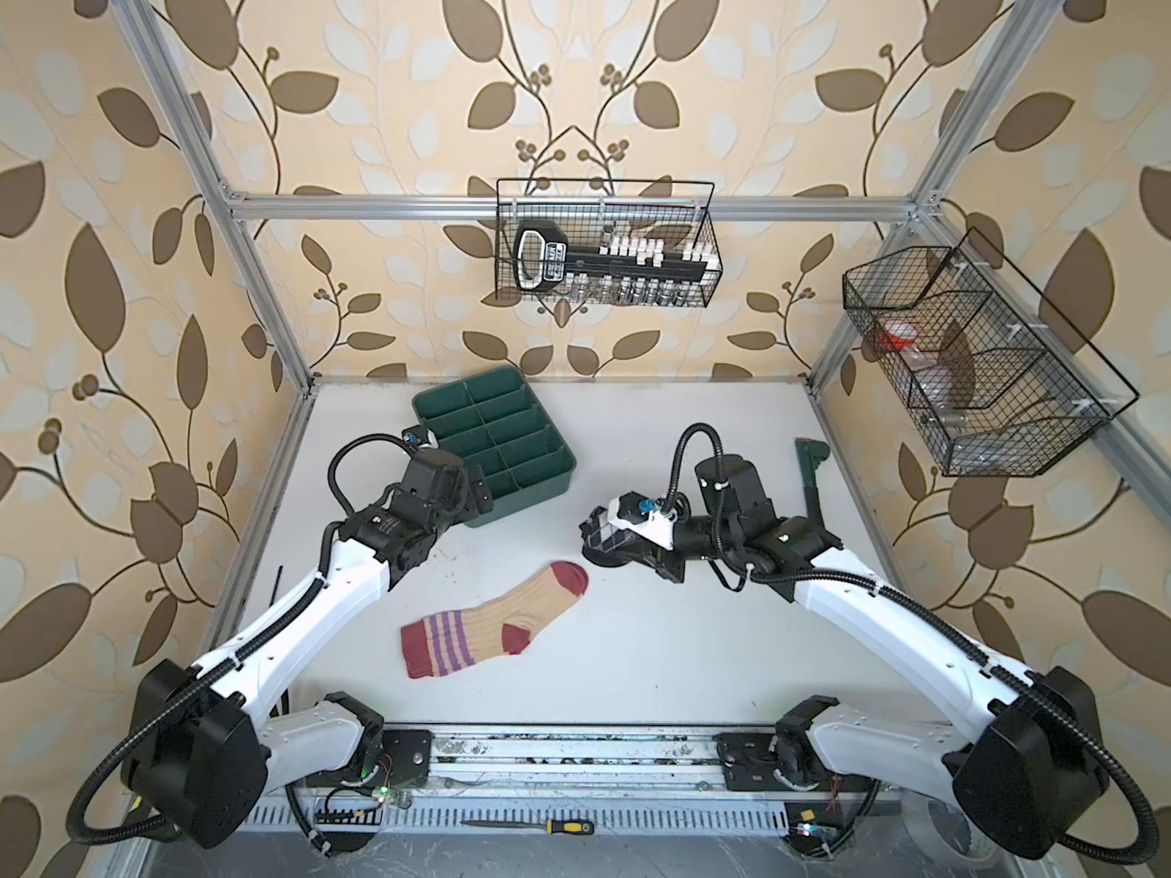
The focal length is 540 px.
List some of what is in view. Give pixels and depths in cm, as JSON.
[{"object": "black socket set holder", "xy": [544, 260], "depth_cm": 85.1}, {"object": "red capped jar", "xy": [900, 336], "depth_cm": 81.7}]
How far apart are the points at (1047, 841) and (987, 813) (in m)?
0.04
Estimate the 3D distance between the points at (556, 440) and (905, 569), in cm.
67.7
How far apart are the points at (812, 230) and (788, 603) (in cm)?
73.4
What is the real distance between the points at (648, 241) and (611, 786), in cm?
78.6
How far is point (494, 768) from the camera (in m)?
0.75
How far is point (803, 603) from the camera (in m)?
0.55
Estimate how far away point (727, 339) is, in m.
1.18
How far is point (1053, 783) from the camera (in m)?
0.40
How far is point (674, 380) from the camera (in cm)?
125.3
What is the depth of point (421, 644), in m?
0.85
